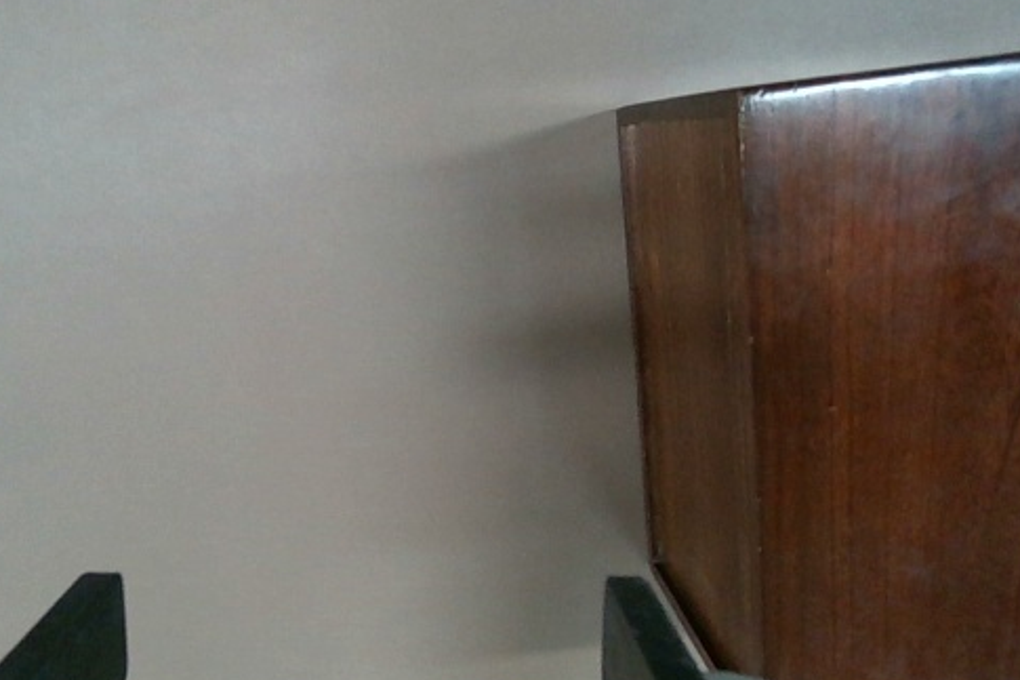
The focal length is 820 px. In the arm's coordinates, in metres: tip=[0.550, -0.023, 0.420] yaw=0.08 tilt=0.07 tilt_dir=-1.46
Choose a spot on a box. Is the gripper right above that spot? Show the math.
Box: pixel (894, 388)
Spot straight below the gripper: (399, 303)
Error right in the image ≈ 0.234 m
Error up in the image ≈ -0.012 m
Image right, in the arm's axes = (cos(yaw), sin(yaw)) = (cos(0.08), sin(0.08)) = (0.997, 0.080)
Image up, in the arm's axes = (-sin(yaw), cos(yaw)) = (-0.080, 0.997)
Move = error right * image right + error up * image up = 0.234 * (0.997, 0.080) + (-0.012) * (-0.080, 0.997) = (0.234, 0.007) m
New position = tip + move = (0.550, -0.023) + (0.234, 0.007) = (0.784, -0.016) m
Length of the move = sqrt(0.234^2 + 0.007^2) = 0.234 m
Lined up (within 0.02 m)? 0.234 >= 0.02, so no
